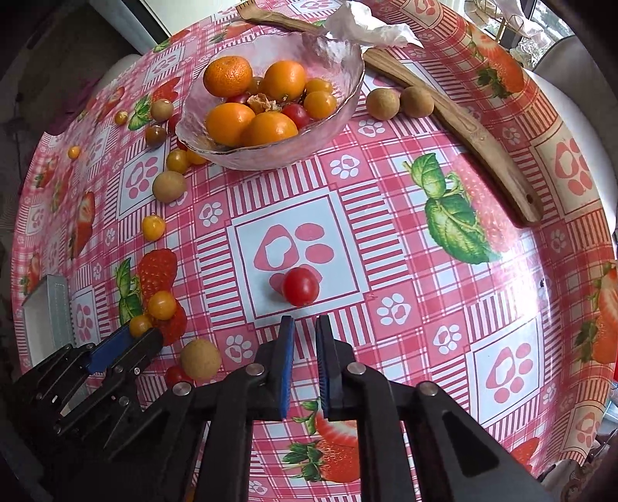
How far away from the viewer does the red cherry tomato at pixel (300, 287) sit? A rough figure will do. 5 inches
how far between the red cherry tomato at pixel (300, 287) and the surface at (260, 430)
A rough figure will do. 4 inches
Estimate the real-world distance between the round table at pixel (406, 193) and the surface at (242, 356). A rough figure will do. 6 inches
how far is the surface at (252, 296) from the surface at (193, 291) in real life
A rough figure will do. 2 inches
please estimate depth for the surface at (260, 430)
A rough figure will do. 5 inches
What distance is there between the surface at (360, 135) and the surface at (382, 394)? A rough figure will do. 6 inches
Is the round table at pixel (406, 193) in excess of 7 inches from the lens? No
